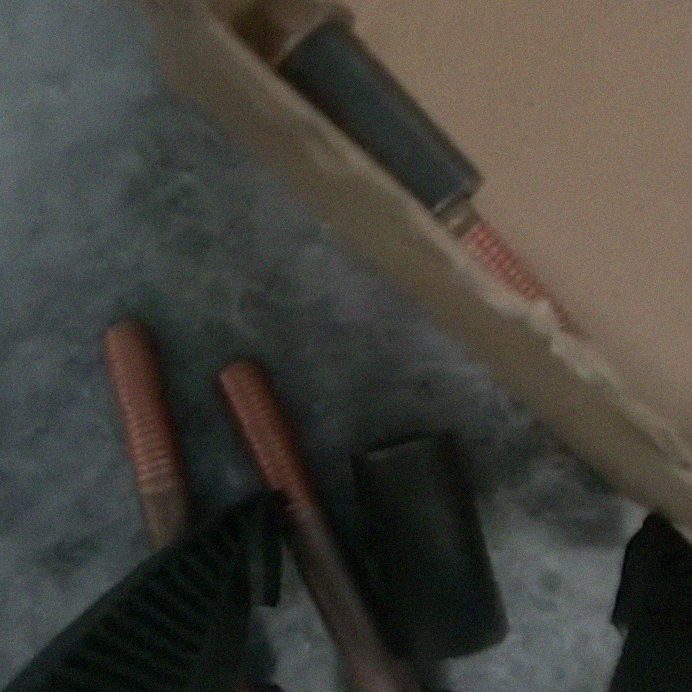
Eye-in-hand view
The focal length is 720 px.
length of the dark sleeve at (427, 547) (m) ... 0.036
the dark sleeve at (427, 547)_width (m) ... 0.020
